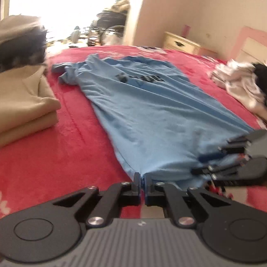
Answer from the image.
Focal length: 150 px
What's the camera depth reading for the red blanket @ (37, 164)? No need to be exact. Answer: 212 millimeters.
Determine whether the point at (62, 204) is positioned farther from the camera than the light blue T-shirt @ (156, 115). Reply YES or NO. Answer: NO.
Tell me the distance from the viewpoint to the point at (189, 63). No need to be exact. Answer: 783 millimeters.
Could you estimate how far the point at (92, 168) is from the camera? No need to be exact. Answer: 231 millimeters.
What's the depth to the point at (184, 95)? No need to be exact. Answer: 415 millimeters.
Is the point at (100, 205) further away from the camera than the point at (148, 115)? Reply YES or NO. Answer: NO.
